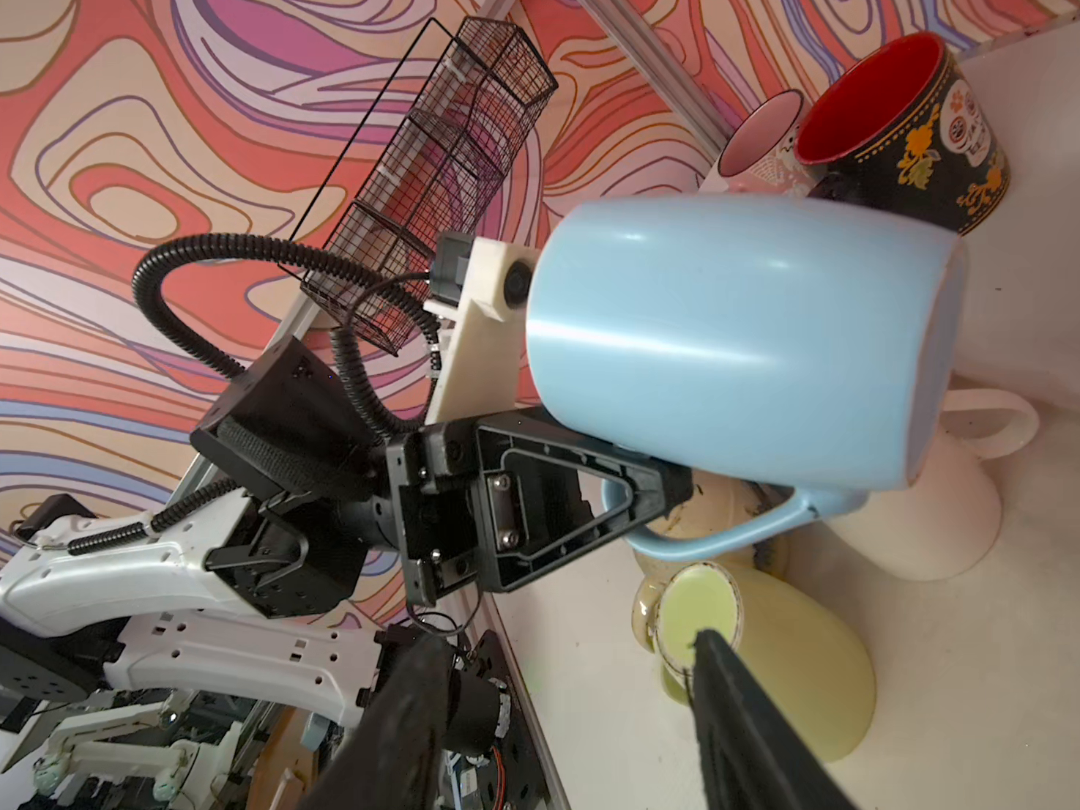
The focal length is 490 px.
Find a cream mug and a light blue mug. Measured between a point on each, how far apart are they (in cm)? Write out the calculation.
Cream mug: pixel (805, 658), depth ≈ 24.9 cm
Light blue mug: pixel (742, 331), depth ≈ 12.3 cm
Difference across the image ≈ 16.4 cm
Depth difference = 24.9 - 12.3 = 12.6 cm
Straight-line distance = √(difference across the image² + depth difference²) = √(16.4² + 12.6²) = 20.7 cm
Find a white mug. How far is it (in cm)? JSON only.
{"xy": [922, 529], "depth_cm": 25.0}
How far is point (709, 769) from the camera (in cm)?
8.5
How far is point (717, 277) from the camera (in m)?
0.127
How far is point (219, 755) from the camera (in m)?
1.107
